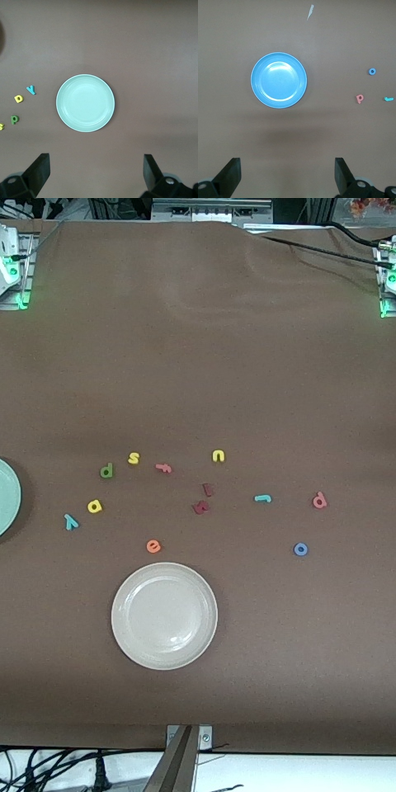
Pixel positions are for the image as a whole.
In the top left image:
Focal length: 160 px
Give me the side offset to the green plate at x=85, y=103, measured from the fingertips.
left by 6.6 cm
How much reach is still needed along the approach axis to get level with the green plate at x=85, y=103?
40.5 cm
